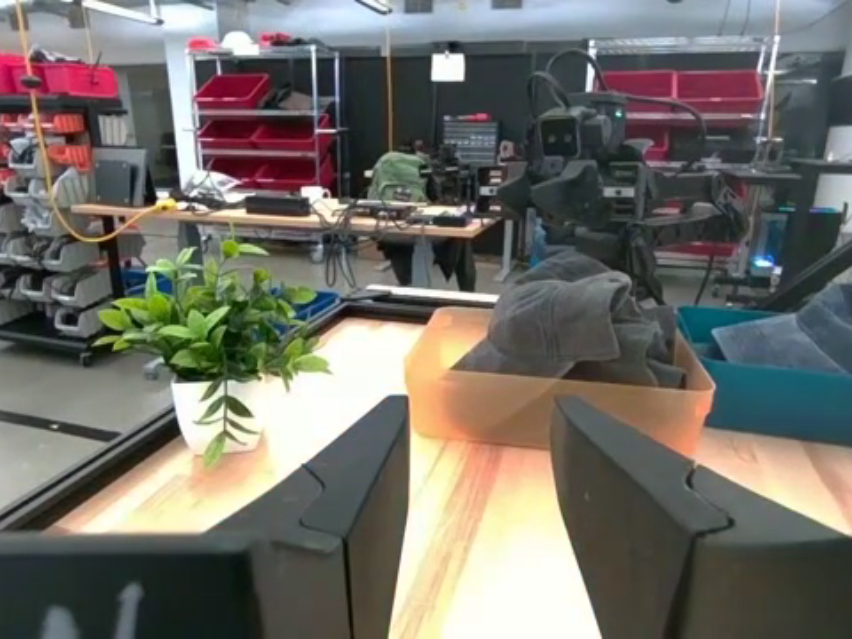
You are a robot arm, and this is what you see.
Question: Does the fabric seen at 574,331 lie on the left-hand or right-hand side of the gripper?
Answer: right

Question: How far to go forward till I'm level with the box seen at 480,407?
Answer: 33.6 centimetres

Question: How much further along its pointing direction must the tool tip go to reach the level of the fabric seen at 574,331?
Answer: 33.2 centimetres

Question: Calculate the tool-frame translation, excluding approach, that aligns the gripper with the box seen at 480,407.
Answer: right 3.0 centimetres and down 17.5 centimetres

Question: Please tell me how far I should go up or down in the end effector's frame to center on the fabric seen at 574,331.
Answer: down 10.5 centimetres

